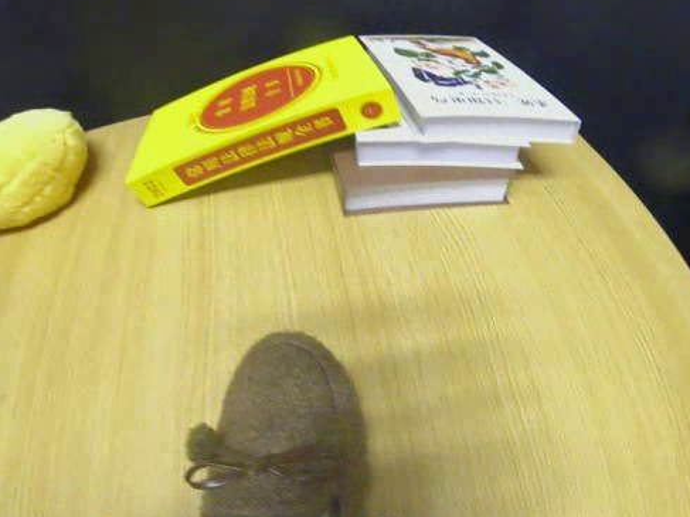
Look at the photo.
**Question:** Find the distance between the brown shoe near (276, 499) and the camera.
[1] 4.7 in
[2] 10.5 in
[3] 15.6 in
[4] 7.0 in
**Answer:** 4

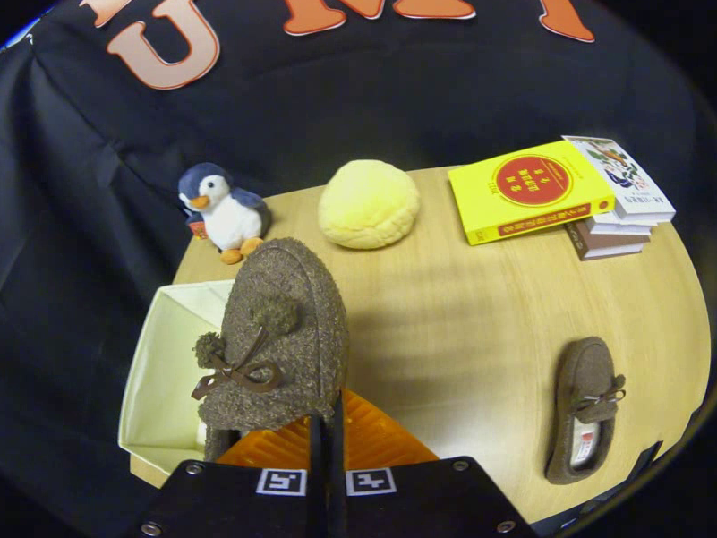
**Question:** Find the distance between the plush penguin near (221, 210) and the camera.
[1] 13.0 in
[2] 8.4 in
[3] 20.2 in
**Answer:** 3

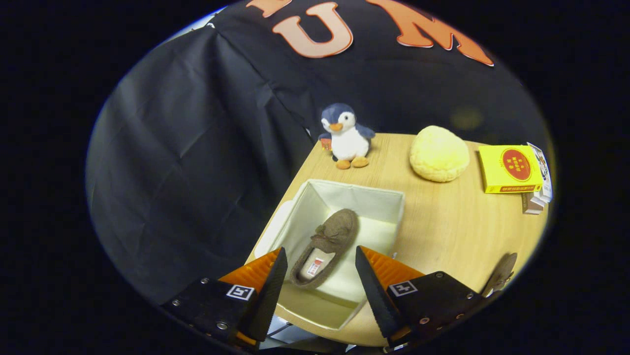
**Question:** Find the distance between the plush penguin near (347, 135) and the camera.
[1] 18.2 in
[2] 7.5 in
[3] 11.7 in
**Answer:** 1

